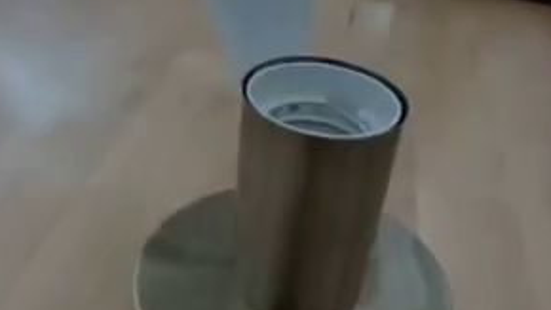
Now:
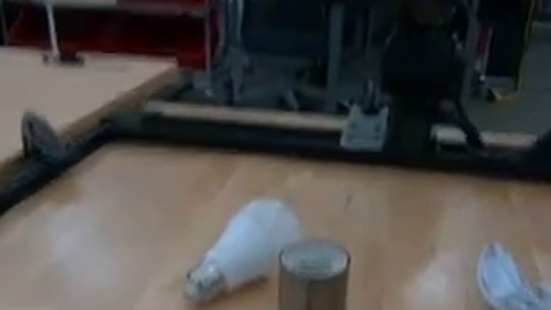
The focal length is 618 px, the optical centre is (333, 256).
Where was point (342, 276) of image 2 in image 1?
[387, 139]
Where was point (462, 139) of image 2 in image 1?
out of view
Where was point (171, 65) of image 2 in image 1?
out of view
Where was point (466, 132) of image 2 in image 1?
out of view
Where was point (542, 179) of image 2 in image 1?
out of view
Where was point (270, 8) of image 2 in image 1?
out of view
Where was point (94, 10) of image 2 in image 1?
out of view
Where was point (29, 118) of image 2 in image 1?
out of view
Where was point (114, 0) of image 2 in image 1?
out of view
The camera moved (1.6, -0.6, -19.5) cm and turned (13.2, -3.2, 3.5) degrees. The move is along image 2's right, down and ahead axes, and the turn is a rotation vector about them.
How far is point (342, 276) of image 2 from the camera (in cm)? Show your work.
Match in image 1: (387, 139)
Lens distortion: small
With the camera's turn undone = (387, 139) rotated by (-13.2, 3.2, -3.5) degrees = (418, 278)
Parallax in x = 418 − 342 = 76 px
Pixels from centre = 418 − 333 = 85 px
Depth = (focal length × move right − pixels from centre × move ahead) / parallax = (618 × 1.6 − 85 × (-19.5)) / 76 = (988.8 − (-1657.5)) / 76 = 2646.3 / 76 = 34.8 cm
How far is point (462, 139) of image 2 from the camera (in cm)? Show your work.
Match in image 1: out of view, so can't triangulate
Estimated depth ≈ 74.9 cm
